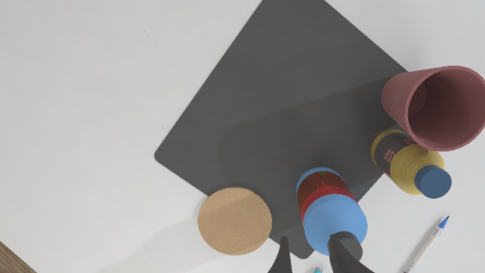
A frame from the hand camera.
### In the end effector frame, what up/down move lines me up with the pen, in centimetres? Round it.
17 down

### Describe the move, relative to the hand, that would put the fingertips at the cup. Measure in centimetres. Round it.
18 to the right / 3 up / 23 forward

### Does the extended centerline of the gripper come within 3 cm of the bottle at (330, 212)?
Nope

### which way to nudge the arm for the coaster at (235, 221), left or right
left

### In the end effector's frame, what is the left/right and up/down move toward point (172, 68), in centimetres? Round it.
13 to the left / 7 up

